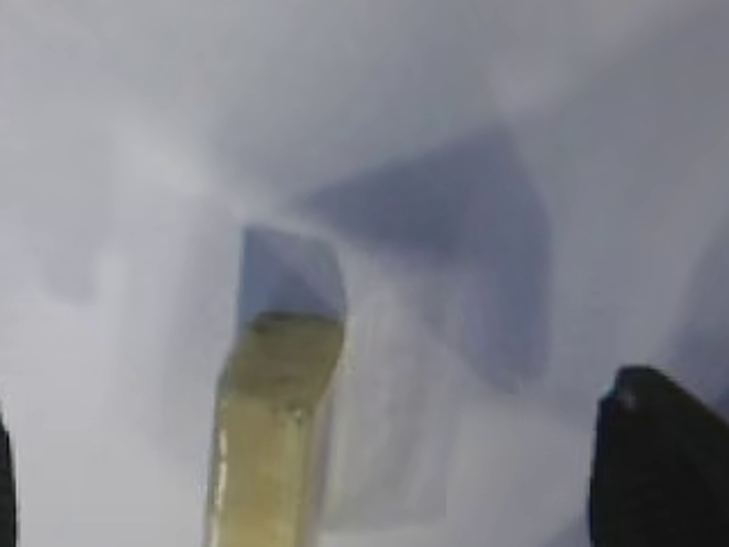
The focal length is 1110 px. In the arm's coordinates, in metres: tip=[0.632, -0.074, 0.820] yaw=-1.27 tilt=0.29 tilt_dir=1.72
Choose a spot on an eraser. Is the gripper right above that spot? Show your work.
Eraser: at (263, 497)
Spot straight below the gripper: (301, 388)
Gap right in the picture ≈ -0.003 m
Gap up in the picture ≈ -0.012 m
Picture right, in the arm's axes = (cos(yaw), sin(yaw)) = (cos(-1.27), sin(-1.27)) = (0.296, -0.955)
Picture up, in the arm's axes = (-sin(yaw), cos(yaw)) = (0.955, 0.296)
Move = gap right · picture right + gap up · picture up = -0.003 · (0.296, -0.955) + (-0.012) · (0.955, 0.296) = (-0.012, -0.001) m
New position = tip + move = (0.632, -0.074) + (-0.012, -0.001) = (0.620, -0.075) m
Length of the move = √((-0.012)² + (-0.001)²) = 0.012 m
Lined up (within 0.02 m)? 0.012 < 0.02, so yes
